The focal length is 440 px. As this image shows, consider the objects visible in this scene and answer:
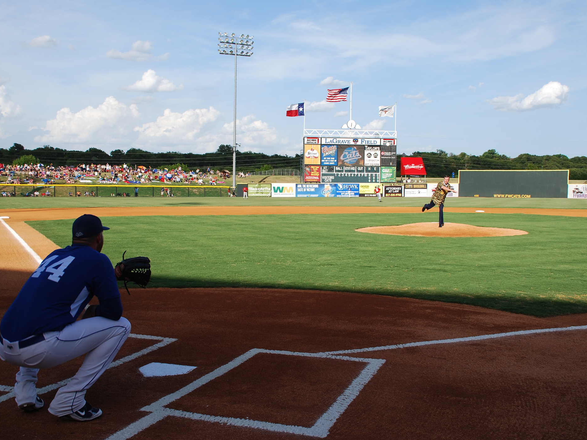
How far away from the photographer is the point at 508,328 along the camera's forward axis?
17.7ft

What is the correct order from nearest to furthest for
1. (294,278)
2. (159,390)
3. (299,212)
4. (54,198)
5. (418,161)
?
1. (159,390)
2. (294,278)
3. (299,212)
4. (54,198)
5. (418,161)

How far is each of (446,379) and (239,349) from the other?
2.04 m

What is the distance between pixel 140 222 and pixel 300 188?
3721 centimetres

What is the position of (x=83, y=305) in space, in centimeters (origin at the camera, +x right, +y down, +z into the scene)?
(-155, 63, 320)

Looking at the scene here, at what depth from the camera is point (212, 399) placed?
3413 millimetres

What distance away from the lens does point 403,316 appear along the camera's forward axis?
19.4ft

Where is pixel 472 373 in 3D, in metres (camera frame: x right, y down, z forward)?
(1.62, 1.39, 4.00)

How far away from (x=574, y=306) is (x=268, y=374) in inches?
193

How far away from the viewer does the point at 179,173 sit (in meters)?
72.5

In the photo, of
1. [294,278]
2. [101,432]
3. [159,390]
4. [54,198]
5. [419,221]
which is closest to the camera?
[101,432]

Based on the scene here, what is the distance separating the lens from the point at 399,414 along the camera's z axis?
10.6ft

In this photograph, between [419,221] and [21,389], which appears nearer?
[21,389]

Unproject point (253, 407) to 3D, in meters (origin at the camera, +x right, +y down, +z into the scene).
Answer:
(-0.30, 1.42, 3.31)

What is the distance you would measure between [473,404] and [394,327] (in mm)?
2024

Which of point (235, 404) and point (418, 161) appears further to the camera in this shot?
point (418, 161)

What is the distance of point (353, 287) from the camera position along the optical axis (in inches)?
305

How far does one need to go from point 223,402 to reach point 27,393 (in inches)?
56.7

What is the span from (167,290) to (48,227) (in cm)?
1276

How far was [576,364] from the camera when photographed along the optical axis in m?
4.24

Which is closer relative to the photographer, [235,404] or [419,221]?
[235,404]

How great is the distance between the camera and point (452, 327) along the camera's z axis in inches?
213

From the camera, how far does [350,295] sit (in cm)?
716
